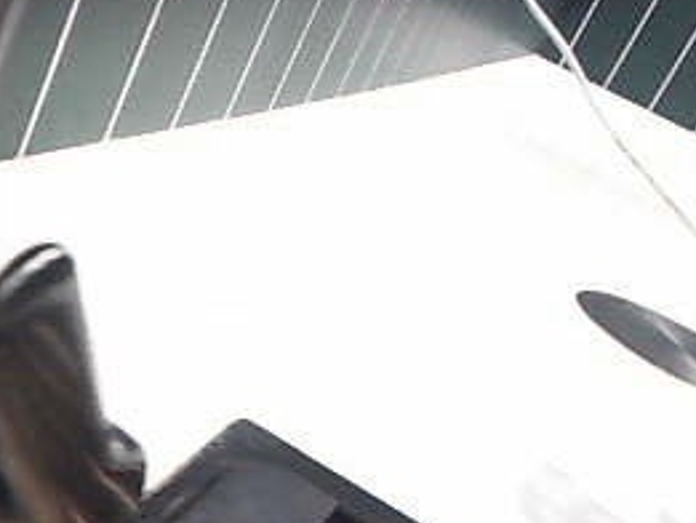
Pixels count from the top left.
What's the distance from my viewpoint to point x=550, y=153? ~1547 mm
Need depth of point x=193, y=521 from the camera. ~386 mm
Please report the distance between the lens and point x=641, y=57. ~1986 mm
Depth estimate for point x=62, y=356, please. ~167 mm
Point x=70, y=161 or point x=564, y=206: which one is nearer the camera? point x=70, y=161
What depth does the camera see point x=609, y=246 at? ~1189 mm
Compute the norm of the vector from point x=62, y=356 to point x=641, y=57. ~1909 mm
